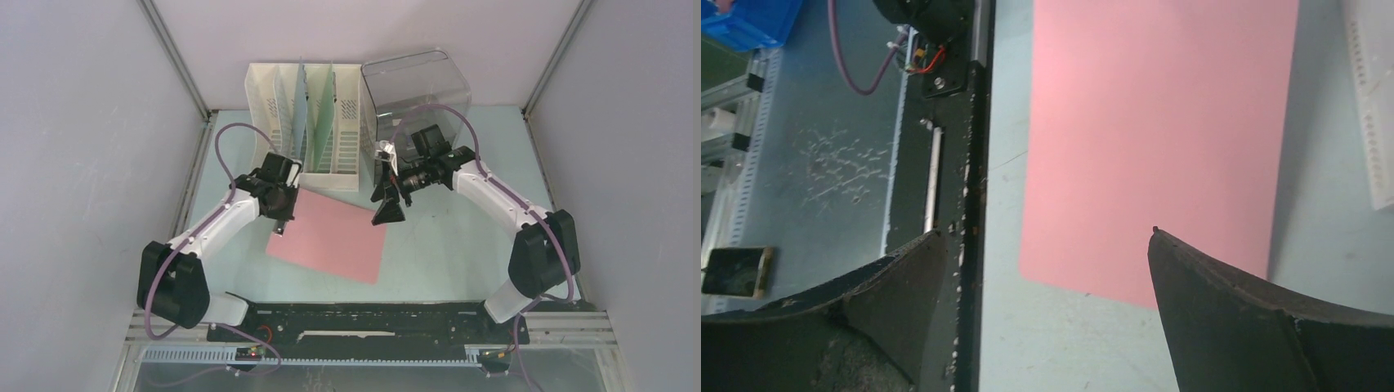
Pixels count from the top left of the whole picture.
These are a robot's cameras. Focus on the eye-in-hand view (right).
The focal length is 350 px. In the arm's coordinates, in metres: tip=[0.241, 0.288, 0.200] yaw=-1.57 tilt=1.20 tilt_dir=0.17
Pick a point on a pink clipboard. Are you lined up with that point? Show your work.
Pink clipboard: at (1159, 123)
Going straight down, the gripper lands at: (1130, 266)
Offset right in the image ≈ 0.038 m
Offset up in the image ≈ 0.112 m
Image right, in the arm's axes = (cos(yaw), sin(yaw)) = (cos(-1.57), sin(-1.57)) = (0.001, -1.000)
Image up, in the arm's axes = (-sin(yaw), cos(yaw)) = (1.000, 0.001)
Move = offset right · image right + offset up · image up = 0.038 · (0.001, -1.000) + 0.112 · (1.000, 0.001) = (0.112, -0.038) m
New position = tip + move = (0.241, 0.288) + (0.112, -0.038) = (0.353, 0.250) m
Distance to move = √(0.112² + (-0.038)²) = 0.118 m
Lined up (within 0.02 m)? 0.118 ≥ 0.02, so no
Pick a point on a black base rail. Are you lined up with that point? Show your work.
Black base rail: at (974, 163)
Going straight down, the gripper lands at: (1130, 266)
Offset right in the image ≈ -0.183 m
Offset up in the image ≈ 0.129 m
Image right, in the arm's axes = (cos(yaw), sin(yaw)) = (cos(-1.57), sin(-1.57)) = (0.001, -1.000)
Image up, in the arm's axes = (-sin(yaw), cos(yaw)) = (1.000, 0.001)
Move = offset right · image right + offset up · image up = -0.183 · (0.001, -1.000) + 0.129 · (1.000, 0.001) = (0.129, 0.183) m
New position = tip + move = (0.241, 0.288) + (0.129, 0.183) = (0.370, 0.471) m
Distance to move = √(0.129² + 0.183²) = 0.224 m
Lined up (within 0.02 m)? 0.224 ≥ 0.02, so no
